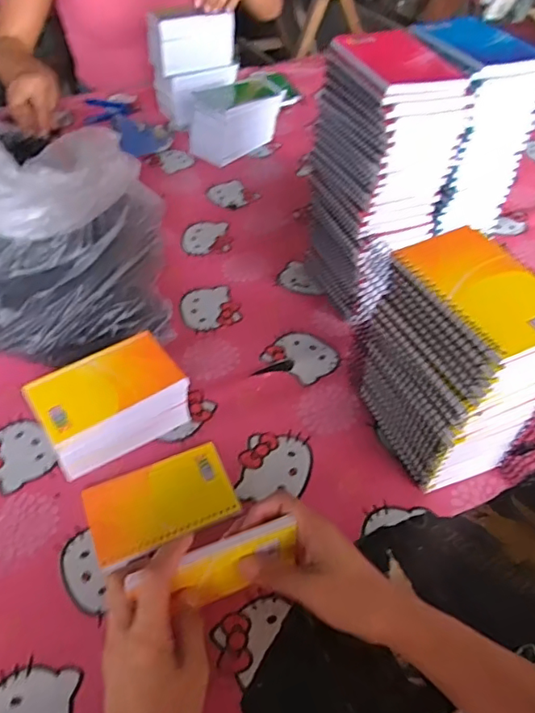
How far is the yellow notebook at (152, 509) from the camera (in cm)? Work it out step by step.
Edge pixels: (90, 534), (227, 474)
Physical size: about 13.7 cm
Size in the image = sqrt((227 - 90)^2 + (534 - 474)^2) = 150 px
Focal length: about 540 px
Depth = focal length * physical size / size in the image = 540 * 13.7 / 150 = 49.3 cm
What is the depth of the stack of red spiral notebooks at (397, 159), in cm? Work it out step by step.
Edge pixels: (400, 30), (356, 323)
Physical size: about 33.2 cm
Size in the image = sqrt((400 - 356)^2 + (323 - 30)^2) = 296 px
Depth = focal length * physical size / size in the image = 540 * 33.2 / 296 = 60.6 cm
